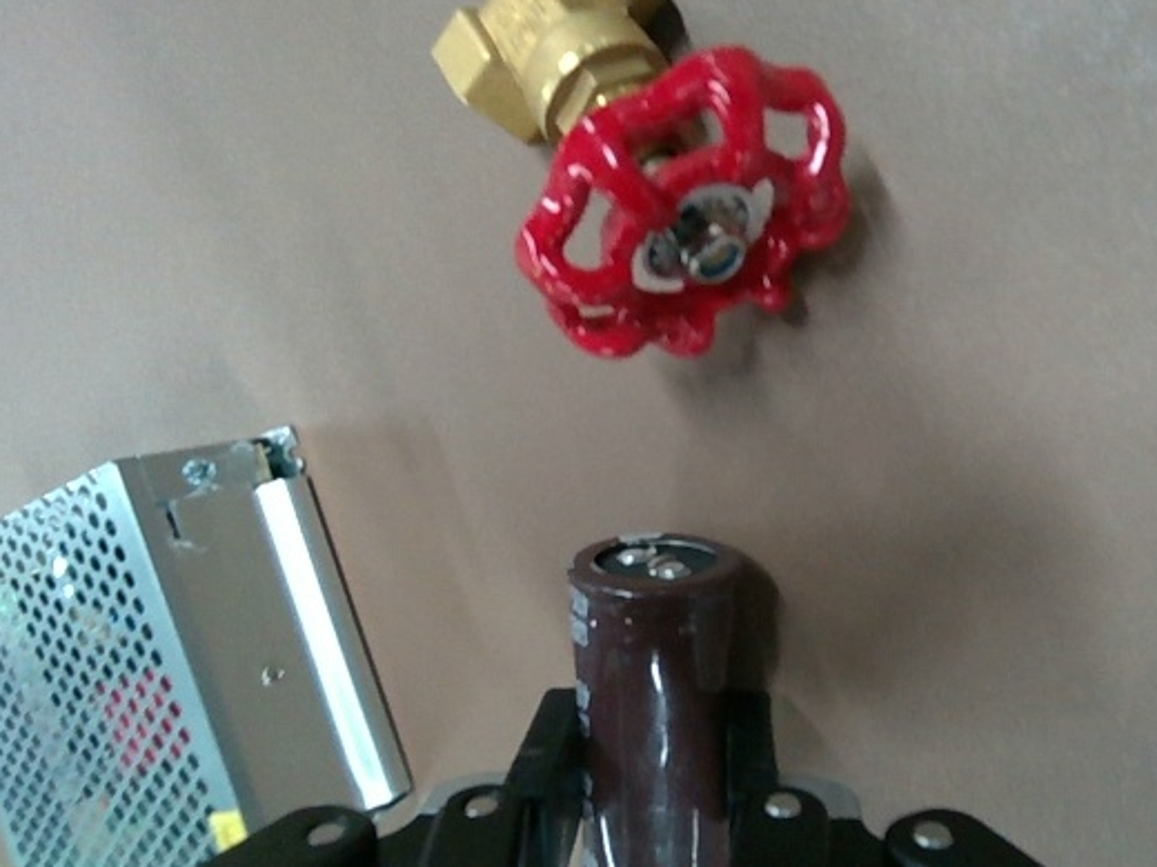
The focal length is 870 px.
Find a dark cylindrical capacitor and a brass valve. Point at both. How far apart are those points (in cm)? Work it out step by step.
Dark cylindrical capacitor: pixel (653, 596), depth ~ 13.8 cm
Brass valve: pixel (555, 47), depth ~ 13.4 cm
Difference in the image plane ~ 8.8 cm
Depth difference = 13.8 - 13.4 = 0.4 cm
Distance = sqrt(difference in the image plane**2 + depth difference**2) = sqrt(8.8**2 + 0.4**2) = 8.8 cm
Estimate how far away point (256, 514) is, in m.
0.20
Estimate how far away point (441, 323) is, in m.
0.19
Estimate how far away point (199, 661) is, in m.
0.18
